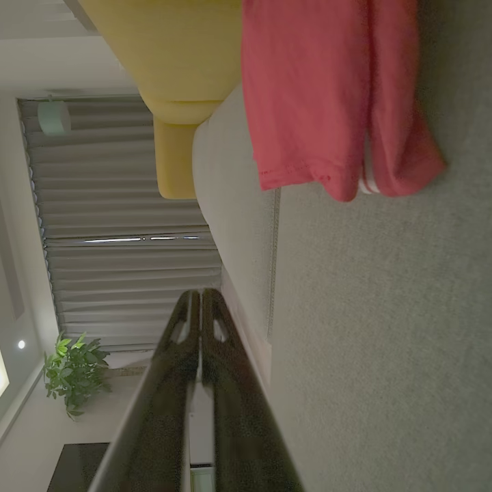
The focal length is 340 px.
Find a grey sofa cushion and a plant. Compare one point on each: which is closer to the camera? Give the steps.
Grey sofa cushion: pixel (240, 207), depth ~ 68.2 cm
Plant: pixel (74, 370), depth ~ 333.4 cm
Comparison: 68.2 < 333.4
Closer to the camera: grey sofa cushion
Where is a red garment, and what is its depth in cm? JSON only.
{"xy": [329, 48], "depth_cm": 15.0}
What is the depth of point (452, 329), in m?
0.14
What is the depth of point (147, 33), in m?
0.56
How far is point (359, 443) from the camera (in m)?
0.21
